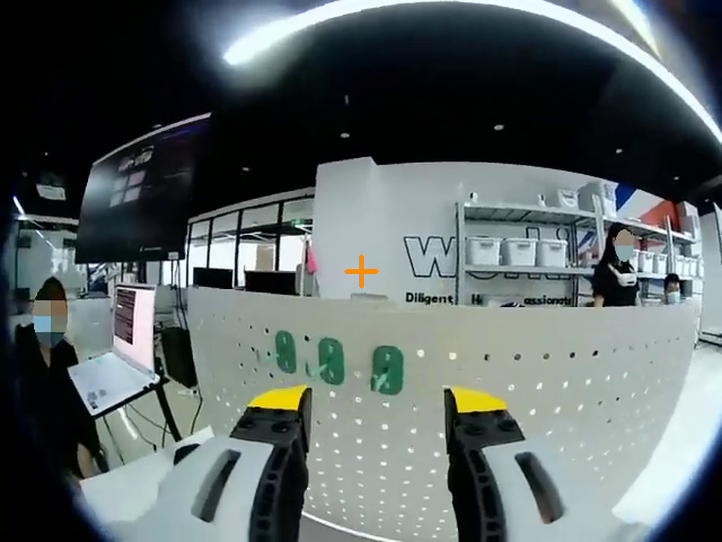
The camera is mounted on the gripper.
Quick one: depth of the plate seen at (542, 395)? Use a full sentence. The estimated depth of the plate seen at (542, 395) from the camera is 14 cm.
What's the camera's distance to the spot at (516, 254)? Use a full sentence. The spot at (516, 254) is at a depth of 186 cm.
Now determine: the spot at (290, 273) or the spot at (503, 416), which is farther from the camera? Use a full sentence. Between the spot at (503, 416) and the spot at (290, 273), the one that lies farther from the camera is the spot at (290, 273).
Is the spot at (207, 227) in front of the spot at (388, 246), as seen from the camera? nope
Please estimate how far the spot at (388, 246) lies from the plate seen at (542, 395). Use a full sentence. The estimated distance from the plate seen at (542, 395) to the spot at (388, 246) is 259 cm.
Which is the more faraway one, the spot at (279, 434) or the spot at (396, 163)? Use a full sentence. Given the spot at (279, 434) and the spot at (396, 163), the farther one from the lens is the spot at (396, 163).
